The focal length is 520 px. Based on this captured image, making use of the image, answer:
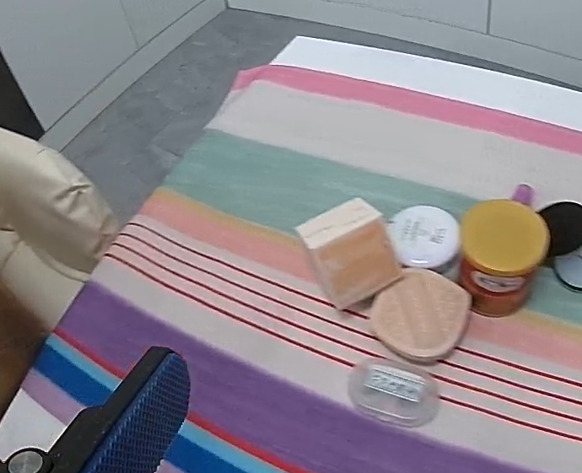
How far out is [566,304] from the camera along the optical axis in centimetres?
32.7

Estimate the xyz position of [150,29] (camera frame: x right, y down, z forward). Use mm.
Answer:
(-444, -601, 1436)

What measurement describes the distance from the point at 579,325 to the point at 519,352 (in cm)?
4.9

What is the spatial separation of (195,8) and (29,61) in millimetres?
603

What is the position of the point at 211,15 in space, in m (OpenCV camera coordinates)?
(-0.290, -0.721, 1.609)

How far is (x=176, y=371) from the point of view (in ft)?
0.365

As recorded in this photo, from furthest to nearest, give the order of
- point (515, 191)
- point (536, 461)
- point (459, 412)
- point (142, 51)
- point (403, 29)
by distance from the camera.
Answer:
point (142, 51)
point (403, 29)
point (515, 191)
point (459, 412)
point (536, 461)

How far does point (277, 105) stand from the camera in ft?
1.702

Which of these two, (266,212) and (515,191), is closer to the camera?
(515,191)

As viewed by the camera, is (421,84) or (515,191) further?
(421,84)

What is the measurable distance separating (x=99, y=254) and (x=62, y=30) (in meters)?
1.011

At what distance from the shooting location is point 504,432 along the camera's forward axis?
28.8 centimetres

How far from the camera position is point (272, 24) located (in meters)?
1.510

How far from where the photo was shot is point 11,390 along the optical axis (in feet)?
1.258

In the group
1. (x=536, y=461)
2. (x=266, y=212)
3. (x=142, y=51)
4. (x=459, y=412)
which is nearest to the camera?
(x=536, y=461)

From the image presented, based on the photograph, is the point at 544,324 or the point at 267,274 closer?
the point at 544,324

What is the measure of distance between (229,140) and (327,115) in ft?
0.324

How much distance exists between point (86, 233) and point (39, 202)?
0.185ft

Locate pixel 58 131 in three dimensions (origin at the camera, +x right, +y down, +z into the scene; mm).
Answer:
(-658, -273, 1324)

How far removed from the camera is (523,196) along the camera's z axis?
0.378 metres

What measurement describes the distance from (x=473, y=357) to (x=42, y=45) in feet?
4.197

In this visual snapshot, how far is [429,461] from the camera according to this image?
0.952 ft

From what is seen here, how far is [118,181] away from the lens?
1.224 meters
